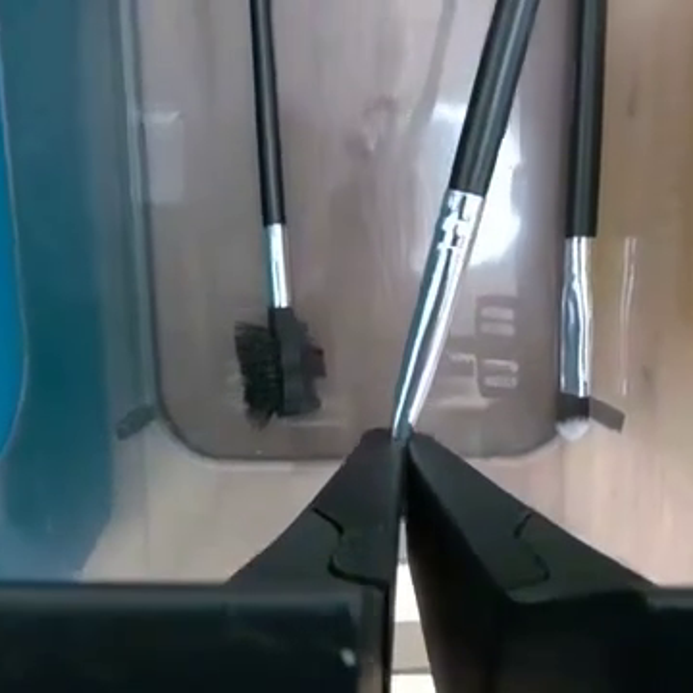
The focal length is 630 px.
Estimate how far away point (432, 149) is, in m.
0.17
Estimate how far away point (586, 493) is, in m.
0.18
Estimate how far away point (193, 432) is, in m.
0.18
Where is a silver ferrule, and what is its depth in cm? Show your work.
Location: (576, 285)
Edges: (574, 395), (578, 237)
Size in the image = sqrt((578 - 574)^2 + (395 - 237)^2) = 158 px
Physical size: about 4.3 cm
Depth = focal length * physical size / size in the image = 630 * 4.3 / 158 = 17.1 cm
